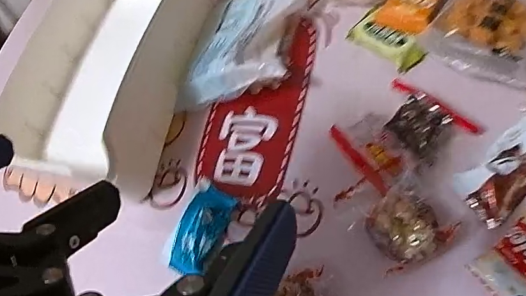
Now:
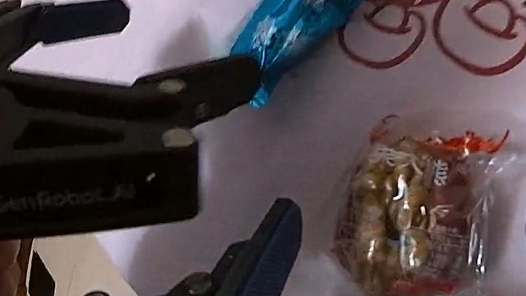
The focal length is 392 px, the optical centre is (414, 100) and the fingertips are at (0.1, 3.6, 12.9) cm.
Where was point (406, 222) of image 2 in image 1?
out of view
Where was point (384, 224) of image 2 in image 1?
out of view
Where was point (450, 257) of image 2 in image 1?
out of view
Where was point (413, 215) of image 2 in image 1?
out of view
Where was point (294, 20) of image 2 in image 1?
[201, 233]
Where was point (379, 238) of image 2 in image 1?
out of view
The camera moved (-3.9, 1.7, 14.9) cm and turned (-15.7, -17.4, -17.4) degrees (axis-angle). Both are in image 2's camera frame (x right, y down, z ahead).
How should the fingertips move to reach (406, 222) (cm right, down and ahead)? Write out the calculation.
Match in image 1: out of view, so can't triangulate
Estimated depth ≈ 11.0 cm
Right of the camera = (x - centre x) * depth / focal length = (406 - 414) * 11.0 / 392 = -0.2 cm
Down from the camera = (y - centre y) * depth / focal length = (222 - 100) * 11.0 / 392 = 3.4 cm
From the fingertips = (right, down, depth) - fingertips = (-0.2, 3.4, 11.0) - (0.1, 3.6, 12.9) = (-0.3, -0.2, -1.9) cm
Between the fingers? yes
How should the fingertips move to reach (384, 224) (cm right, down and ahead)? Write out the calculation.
Match in image 1: out of view, so can't triangulate
Estimated depth ≈ 11.1 cm
Right of the camera ≈ -0.9 cm
Down from the camera ≈ 3.7 cm
From the fingertips = (right, down, depth) - fingertips = (-0.9, 3.7, 11.1) - (0.1, 3.6, 12.9) = (-1.0, 0.1, -1.8) cm
Between the fingers? yes
